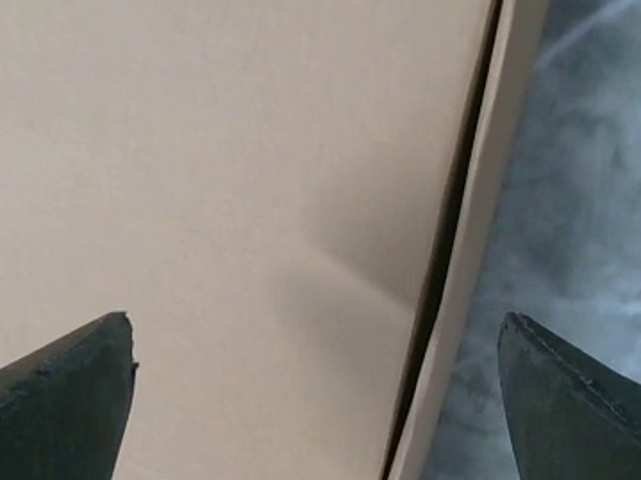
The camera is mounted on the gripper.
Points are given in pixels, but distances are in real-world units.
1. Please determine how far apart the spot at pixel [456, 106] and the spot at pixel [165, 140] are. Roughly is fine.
8 cm
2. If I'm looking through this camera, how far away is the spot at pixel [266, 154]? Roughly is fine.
18 cm
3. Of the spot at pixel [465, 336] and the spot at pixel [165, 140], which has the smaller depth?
the spot at pixel [165, 140]
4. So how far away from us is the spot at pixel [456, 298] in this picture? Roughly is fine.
20 cm
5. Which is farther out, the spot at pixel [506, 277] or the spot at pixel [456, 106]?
the spot at pixel [506, 277]
